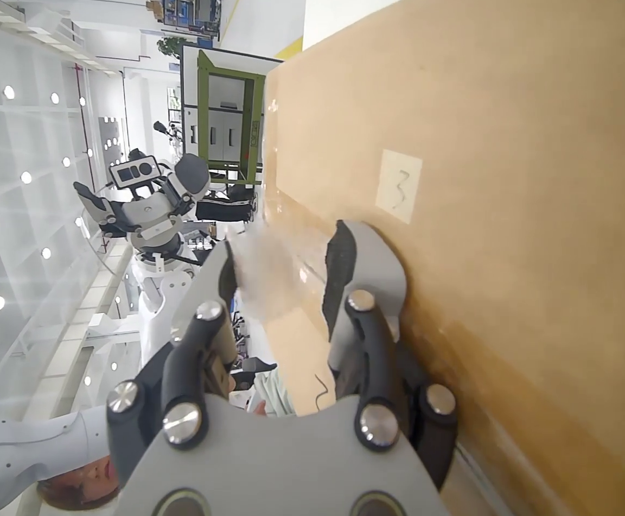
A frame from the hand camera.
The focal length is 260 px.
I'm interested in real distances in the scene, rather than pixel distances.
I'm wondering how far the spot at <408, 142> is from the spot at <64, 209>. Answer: 7.11 m
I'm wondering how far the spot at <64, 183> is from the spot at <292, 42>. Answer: 5.86 m
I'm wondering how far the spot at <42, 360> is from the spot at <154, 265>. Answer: 5.87 m
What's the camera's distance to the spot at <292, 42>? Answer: 1.89 m
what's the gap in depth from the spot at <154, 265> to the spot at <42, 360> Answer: 3.49 m
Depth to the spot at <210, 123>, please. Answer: 1.61 m
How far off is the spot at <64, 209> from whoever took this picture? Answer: 4.78 m
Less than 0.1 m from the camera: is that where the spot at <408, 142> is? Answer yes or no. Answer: yes
